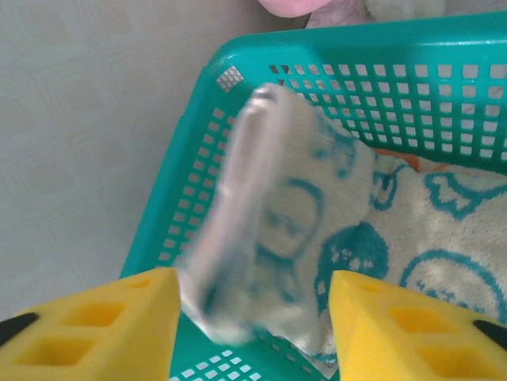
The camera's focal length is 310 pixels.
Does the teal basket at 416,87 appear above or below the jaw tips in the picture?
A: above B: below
A
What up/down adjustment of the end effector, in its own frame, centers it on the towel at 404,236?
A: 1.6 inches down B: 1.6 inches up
A
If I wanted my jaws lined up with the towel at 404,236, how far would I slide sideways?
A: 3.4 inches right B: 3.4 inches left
A
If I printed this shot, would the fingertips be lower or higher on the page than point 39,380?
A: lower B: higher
B
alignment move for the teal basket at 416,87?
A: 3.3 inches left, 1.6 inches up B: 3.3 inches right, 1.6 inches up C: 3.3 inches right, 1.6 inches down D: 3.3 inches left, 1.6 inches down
B
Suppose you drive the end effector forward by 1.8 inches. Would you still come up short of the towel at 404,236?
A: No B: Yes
B
